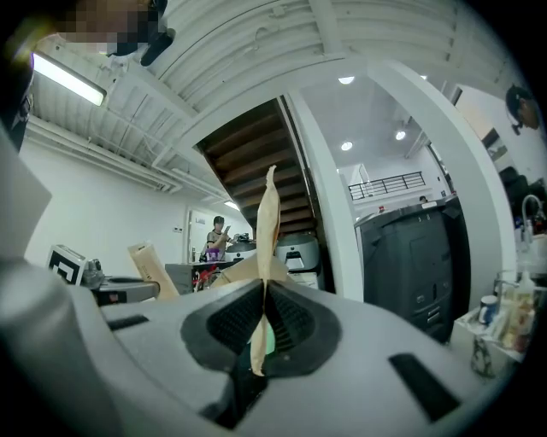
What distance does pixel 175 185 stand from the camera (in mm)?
2113

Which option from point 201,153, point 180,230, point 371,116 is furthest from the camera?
point 371,116

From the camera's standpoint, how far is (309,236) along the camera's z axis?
1.477 m

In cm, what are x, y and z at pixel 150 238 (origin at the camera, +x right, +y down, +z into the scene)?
(-214.5, 37.5, 187.9)

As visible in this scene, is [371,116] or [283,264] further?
[371,116]

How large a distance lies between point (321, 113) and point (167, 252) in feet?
17.472

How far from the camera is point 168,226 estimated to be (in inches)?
87.83

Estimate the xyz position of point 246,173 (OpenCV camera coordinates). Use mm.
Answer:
(-312, -653, 1822)

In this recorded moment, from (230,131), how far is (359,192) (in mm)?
5990

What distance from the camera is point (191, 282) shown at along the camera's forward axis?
822mm

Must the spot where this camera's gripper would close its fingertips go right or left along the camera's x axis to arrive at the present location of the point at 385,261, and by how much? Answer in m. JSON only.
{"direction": "right", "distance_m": 0.649}

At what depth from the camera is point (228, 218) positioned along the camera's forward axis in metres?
3.658

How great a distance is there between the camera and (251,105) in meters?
1.078

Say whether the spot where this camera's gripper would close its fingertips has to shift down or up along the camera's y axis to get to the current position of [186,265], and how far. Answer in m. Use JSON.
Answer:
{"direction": "down", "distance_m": 0.321}

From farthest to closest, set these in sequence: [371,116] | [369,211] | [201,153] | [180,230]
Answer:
[369,211]
[371,116]
[180,230]
[201,153]

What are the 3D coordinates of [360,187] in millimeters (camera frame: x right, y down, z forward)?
(4263, -1426, 5143)

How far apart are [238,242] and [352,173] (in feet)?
20.819

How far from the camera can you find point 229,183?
200.1 centimetres

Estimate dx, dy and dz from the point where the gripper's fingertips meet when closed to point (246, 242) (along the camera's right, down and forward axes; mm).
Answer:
(-274, 274, 1569)

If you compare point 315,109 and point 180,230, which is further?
point 315,109

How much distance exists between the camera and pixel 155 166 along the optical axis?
1551 mm

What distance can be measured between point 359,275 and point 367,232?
0.289 m

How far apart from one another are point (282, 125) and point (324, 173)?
3.754 ft

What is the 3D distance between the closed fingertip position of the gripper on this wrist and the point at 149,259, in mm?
210

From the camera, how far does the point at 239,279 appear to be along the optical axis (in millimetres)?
510

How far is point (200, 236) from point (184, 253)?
0.550 m
